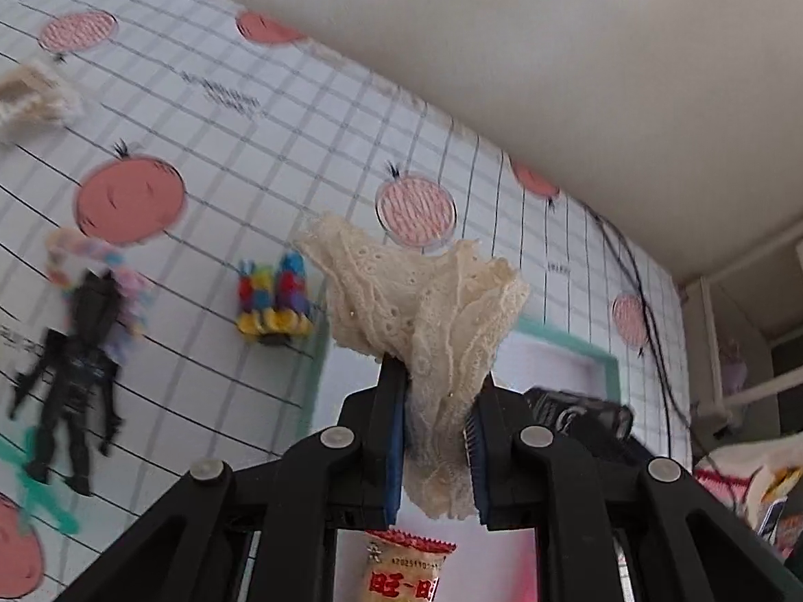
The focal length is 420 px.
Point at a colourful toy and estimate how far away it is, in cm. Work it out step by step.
Location: (273, 303)
Endpoints: (267, 265), (277, 344)
Size in pixels = sqrt((277 - 267)^2 + (344 - 265)^2) = 80 px
Real size ≈ 3.9 cm
Depth = focal length * real size / size in pixels = 420 * 3.9 / 80 = 20.5 cm
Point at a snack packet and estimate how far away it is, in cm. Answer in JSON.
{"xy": [402, 563], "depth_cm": 16.6}
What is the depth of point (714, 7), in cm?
27.9
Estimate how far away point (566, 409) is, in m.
0.194
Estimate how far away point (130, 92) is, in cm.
22.1
